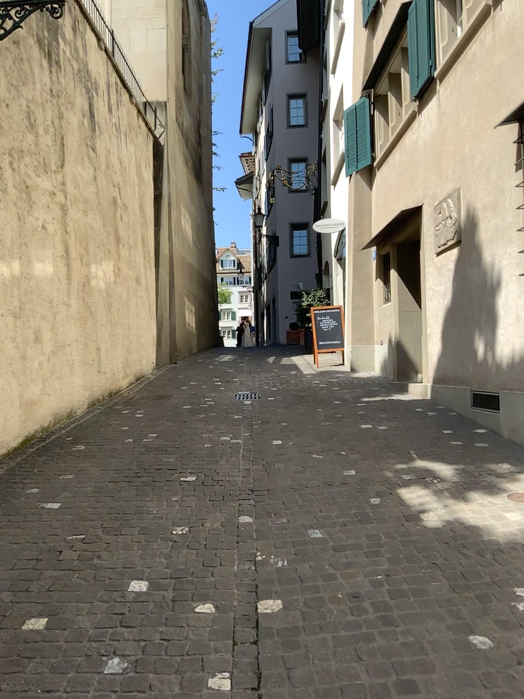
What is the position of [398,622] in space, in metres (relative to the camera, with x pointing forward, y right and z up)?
(2.52, 0.59, -1.19)

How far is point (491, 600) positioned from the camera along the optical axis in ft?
8.76

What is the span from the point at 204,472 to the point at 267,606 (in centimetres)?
199

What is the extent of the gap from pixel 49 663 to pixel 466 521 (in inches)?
96.4

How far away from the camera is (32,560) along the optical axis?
3154 millimetres

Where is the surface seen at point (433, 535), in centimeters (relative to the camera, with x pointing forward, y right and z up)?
(337, 99, -109)

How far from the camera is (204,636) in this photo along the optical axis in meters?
2.49

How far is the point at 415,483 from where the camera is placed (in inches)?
167

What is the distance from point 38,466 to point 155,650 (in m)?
2.79

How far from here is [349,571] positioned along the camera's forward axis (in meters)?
3.00

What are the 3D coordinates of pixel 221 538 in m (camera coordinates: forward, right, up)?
(3.44, -0.25, -1.12)

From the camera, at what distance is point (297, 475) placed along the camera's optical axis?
4535mm

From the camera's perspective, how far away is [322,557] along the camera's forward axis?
3.16 meters

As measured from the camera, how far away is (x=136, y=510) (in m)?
3.84

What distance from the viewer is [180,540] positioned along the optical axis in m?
3.40
